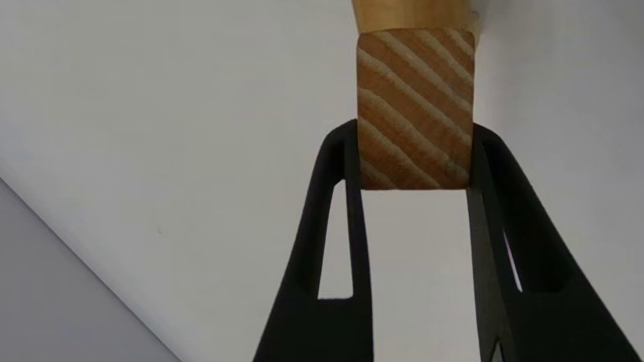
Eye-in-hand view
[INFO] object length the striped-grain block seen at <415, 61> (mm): 34
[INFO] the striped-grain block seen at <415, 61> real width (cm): 2.4
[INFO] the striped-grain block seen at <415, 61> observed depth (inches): 4.1
